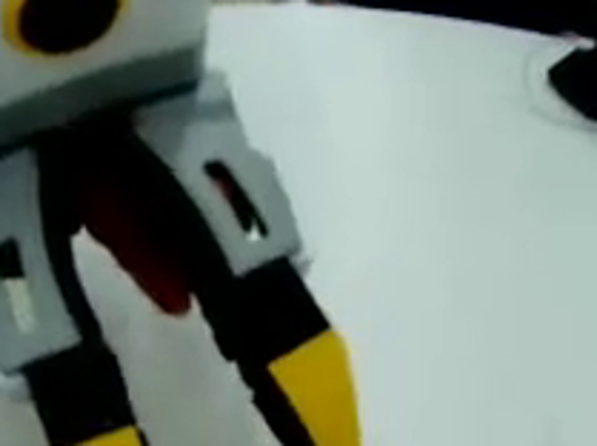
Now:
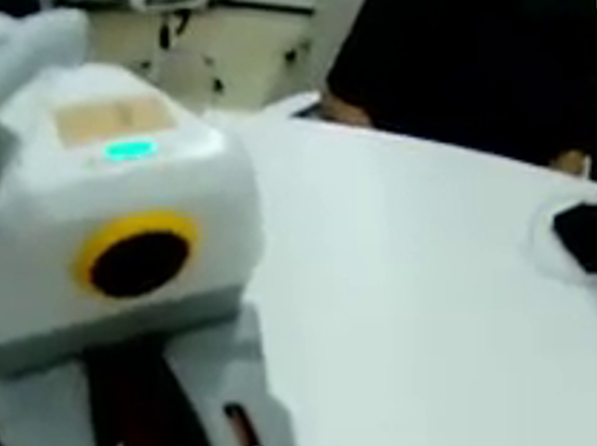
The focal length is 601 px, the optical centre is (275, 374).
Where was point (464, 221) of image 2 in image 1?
[455, 78]
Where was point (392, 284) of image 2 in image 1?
[385, 132]
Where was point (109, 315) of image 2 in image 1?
[54, 84]
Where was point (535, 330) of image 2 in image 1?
[537, 167]
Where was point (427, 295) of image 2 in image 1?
[421, 140]
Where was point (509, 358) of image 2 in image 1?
[512, 192]
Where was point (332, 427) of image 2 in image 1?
[330, 259]
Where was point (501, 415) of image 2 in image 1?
[508, 243]
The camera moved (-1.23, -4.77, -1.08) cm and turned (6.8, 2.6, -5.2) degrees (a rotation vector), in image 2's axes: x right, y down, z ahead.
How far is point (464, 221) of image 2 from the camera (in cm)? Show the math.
In image 1: (455, 78)
Lens distortion: too large to triangulate
Depth ≈ 47.5 cm
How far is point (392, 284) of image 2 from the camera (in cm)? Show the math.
In image 1: (385, 132)
Lens distortion: too large to triangulate
Depth ≈ 40.2 cm
